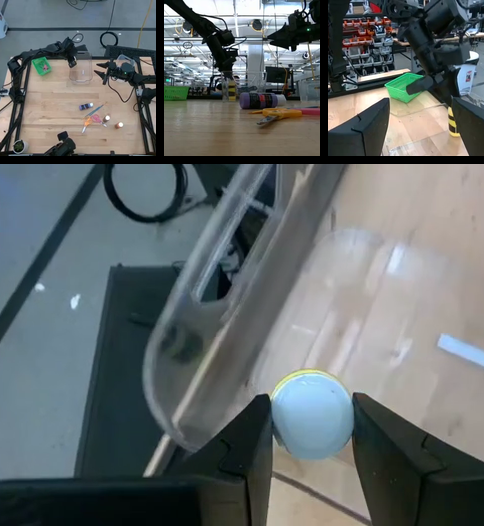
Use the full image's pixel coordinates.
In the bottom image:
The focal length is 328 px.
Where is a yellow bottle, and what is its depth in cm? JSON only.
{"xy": [312, 414], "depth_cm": 9.4}
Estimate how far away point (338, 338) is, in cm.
20.7
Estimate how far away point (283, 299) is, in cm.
21.5
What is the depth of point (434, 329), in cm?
20.1
